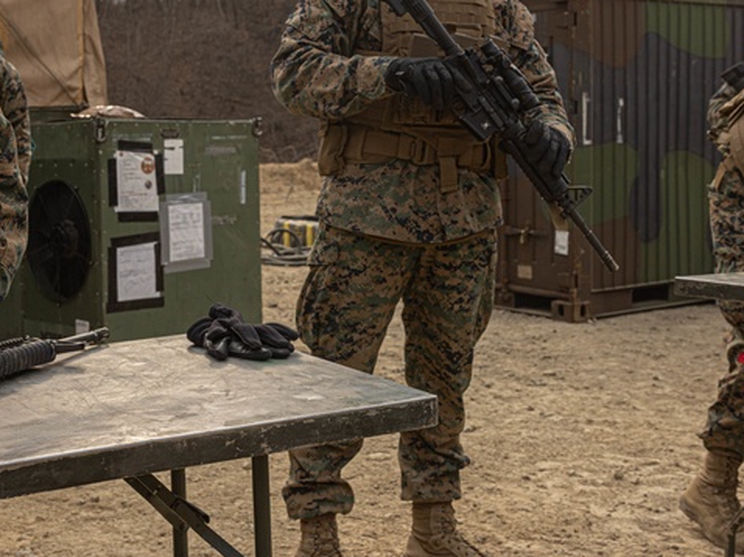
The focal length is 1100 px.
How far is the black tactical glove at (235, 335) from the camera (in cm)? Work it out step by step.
Endpoints: (192, 324), (290, 355)
Real size ≈ 21.7 cm
Size in the image = √((290 - 192)² + (355 - 324)²) = 103 px
Depth = focal length × real size / size in the image = 1100 × 21.7 / 103 = 231.7 cm
